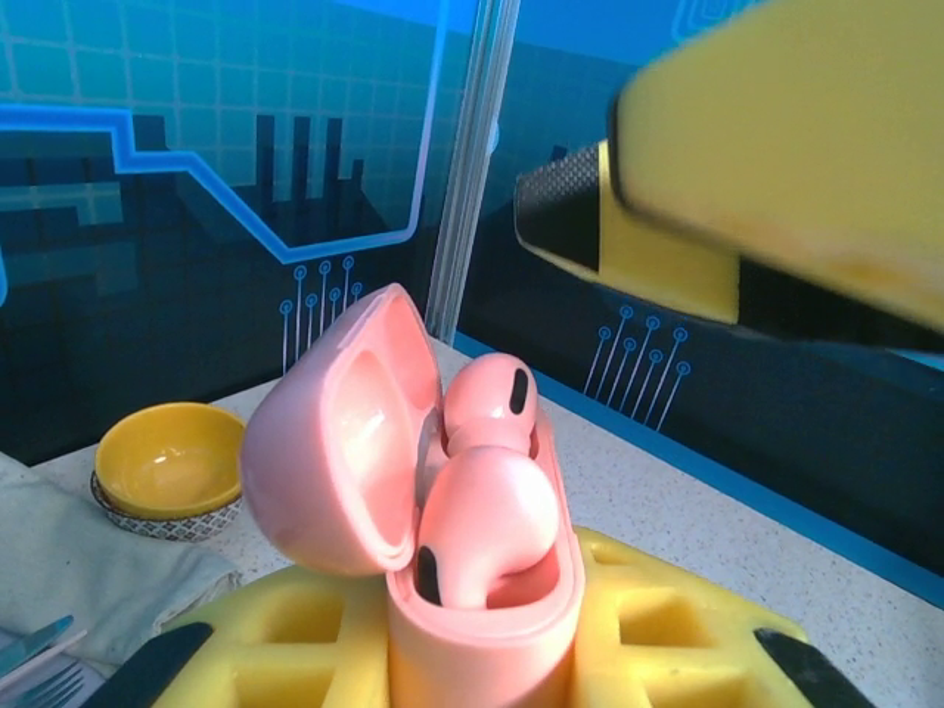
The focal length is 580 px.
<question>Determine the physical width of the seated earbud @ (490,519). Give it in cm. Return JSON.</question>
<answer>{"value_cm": 1.4}</answer>
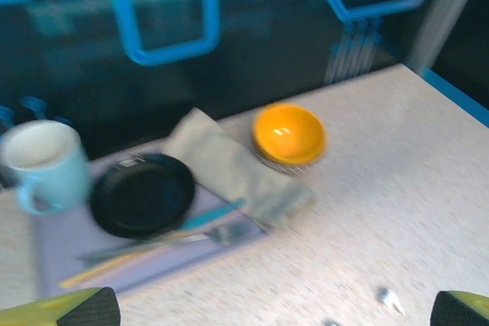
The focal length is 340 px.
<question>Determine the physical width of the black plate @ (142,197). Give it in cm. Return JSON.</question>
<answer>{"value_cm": 14.2}</answer>
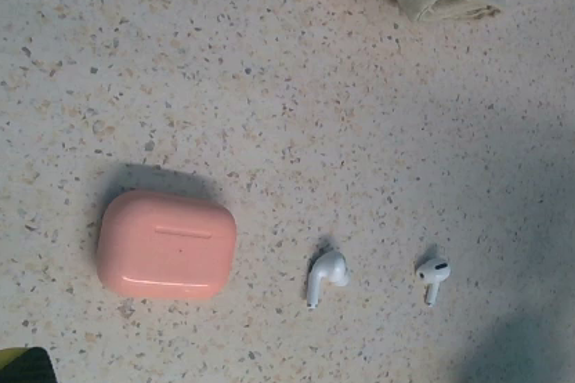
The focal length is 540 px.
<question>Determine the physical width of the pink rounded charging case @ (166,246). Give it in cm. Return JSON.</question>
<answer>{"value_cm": 5.7}</answer>
